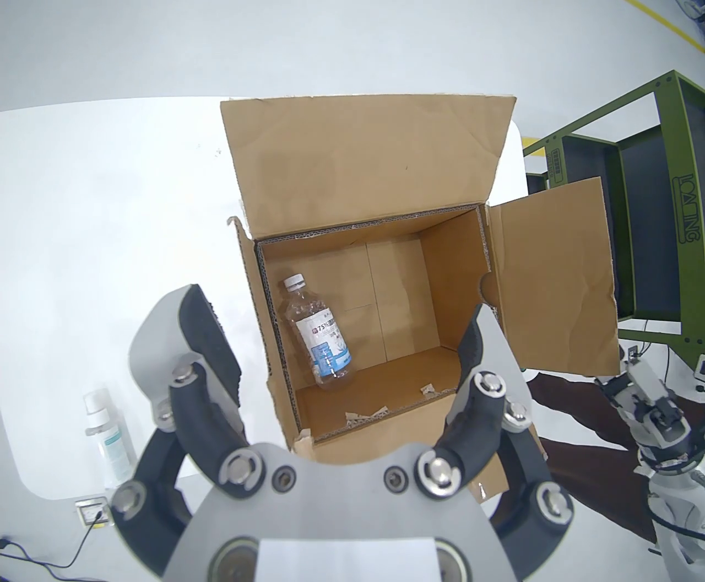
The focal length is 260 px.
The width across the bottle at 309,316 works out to 5.7 cm.
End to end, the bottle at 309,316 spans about 18.3 cm.
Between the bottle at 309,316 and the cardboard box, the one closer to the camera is the cardboard box.
